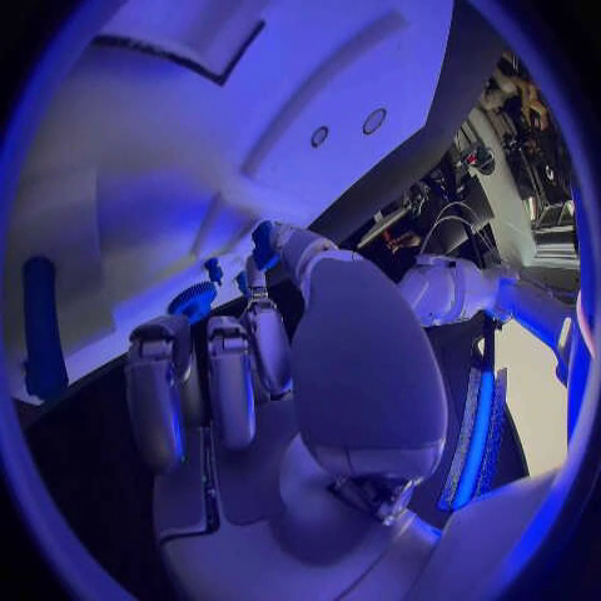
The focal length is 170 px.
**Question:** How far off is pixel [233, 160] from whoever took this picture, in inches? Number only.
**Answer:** 2.8

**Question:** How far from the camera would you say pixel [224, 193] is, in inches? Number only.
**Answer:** 3.4

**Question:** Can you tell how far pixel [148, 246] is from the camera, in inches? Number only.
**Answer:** 2.9

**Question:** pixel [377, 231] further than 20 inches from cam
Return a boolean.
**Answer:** True

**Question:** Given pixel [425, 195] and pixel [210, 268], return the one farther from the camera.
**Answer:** pixel [425, 195]

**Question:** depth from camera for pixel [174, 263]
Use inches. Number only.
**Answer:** 4.2

